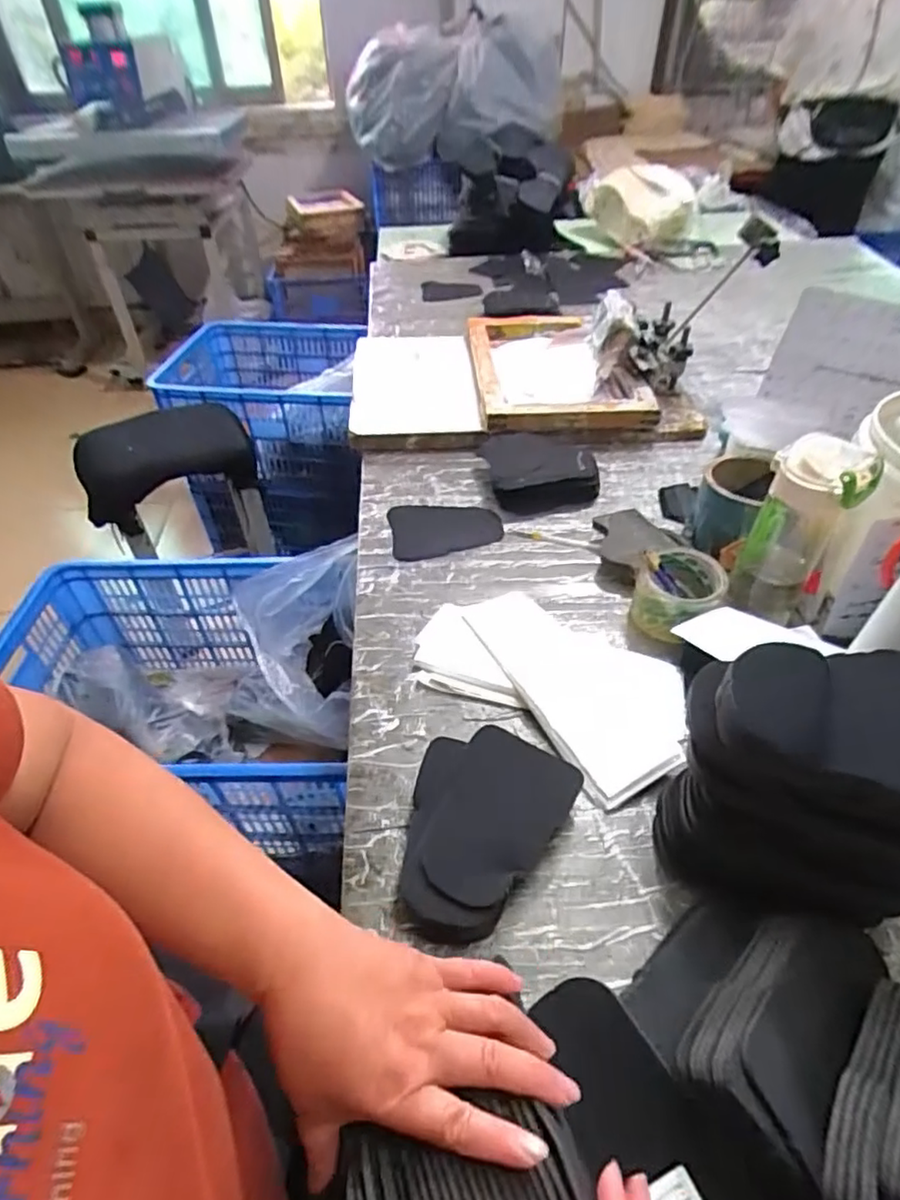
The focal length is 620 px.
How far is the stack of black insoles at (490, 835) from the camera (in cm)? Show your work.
Endpoints: (520, 738), (421, 937)
Real size ≈ 18.5 cm
Size in the image = √((520 − 421)² + (937 − 738)²) = 222 px
Distance = focal length × real size / size in the image = 620 × 18.5 / 222 = 51.7 cm
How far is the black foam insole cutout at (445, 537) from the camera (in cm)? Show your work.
Endpoints: (391, 537), (501, 521)
Real size ≈ 15.0 cm
Size in the image = √((501 − 391)² + (537 − 521)²) = 111 px
Distance = focal length × real size / size in the image = 620 × 15.0 / 111 = 83.8 cm
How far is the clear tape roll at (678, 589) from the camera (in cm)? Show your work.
Endpoints: (632, 593), (726, 593)
Real size ≈ 10.5 cm
Size in the image = 726 − 632 = 94 px
Distance = focal length × real size / size in the image = 620 × 10.5 / 94 = 69.3 cm
